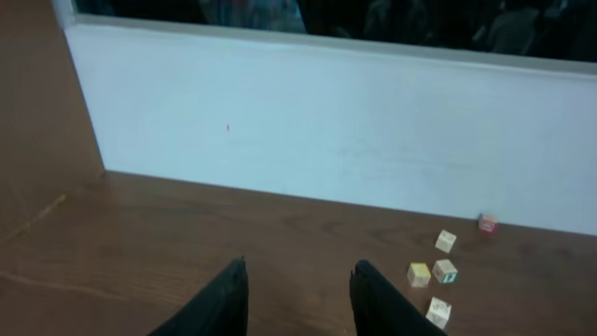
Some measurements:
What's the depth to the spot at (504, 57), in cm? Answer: It's 61.2 centimeters away.
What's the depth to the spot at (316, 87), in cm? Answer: It's 63.5 centimeters away.
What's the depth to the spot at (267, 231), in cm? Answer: It's 66.3 centimeters away.
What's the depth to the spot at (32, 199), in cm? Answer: It's 61.1 centimeters away.
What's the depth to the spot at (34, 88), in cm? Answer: It's 58.1 centimeters away.
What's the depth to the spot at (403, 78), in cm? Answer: It's 60.4 centimeters away.
